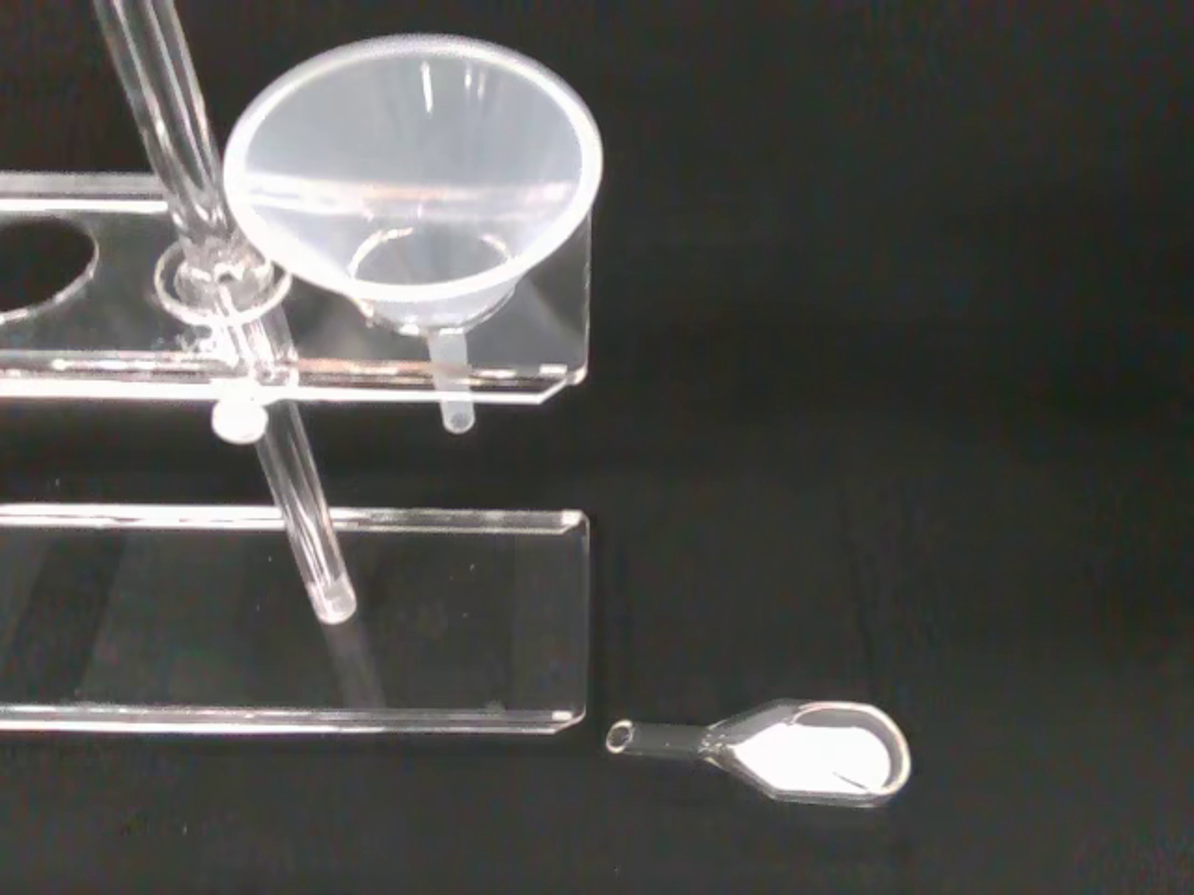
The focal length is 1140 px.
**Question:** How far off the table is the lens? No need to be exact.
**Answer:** roughly 397 mm

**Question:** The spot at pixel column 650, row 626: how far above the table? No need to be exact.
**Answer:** roughly 0 mm

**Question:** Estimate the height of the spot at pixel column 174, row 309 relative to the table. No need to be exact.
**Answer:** roughly 186 mm

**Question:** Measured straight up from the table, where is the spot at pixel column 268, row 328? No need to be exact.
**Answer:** roughly 185 mm

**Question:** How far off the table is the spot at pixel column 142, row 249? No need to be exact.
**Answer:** roughly 187 mm

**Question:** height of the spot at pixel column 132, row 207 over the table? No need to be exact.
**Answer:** roughly 189 mm

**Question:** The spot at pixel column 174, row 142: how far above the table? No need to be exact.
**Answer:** roughly 230 mm

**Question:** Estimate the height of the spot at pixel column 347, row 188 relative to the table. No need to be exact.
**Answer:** roughly 207 mm

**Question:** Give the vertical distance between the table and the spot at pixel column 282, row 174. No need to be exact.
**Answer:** roughly 219 mm

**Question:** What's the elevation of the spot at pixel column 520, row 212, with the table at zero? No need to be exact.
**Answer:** roughly 206 mm

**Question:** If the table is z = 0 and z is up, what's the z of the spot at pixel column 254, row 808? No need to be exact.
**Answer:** roughly 0 mm

